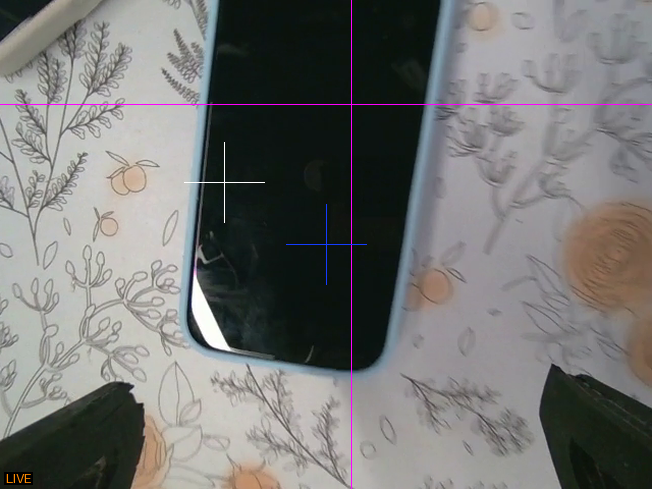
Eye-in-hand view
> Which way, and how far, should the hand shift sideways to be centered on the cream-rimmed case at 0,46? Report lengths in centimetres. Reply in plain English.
The TCP must translate sideways to align with the cream-rimmed case at 0,46, by 11.5 cm left.
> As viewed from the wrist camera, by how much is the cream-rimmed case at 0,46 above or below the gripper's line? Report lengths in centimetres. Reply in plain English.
The vertical component of the cream-rimmed case at 0,46's offset from the gripper axis, in the wrist image, is 7.1 cm up.
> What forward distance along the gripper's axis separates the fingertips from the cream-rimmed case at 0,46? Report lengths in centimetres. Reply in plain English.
Along the tool axis, the cream-rimmed case at 0,46 sits beyond the tool tip by 8.1 cm.
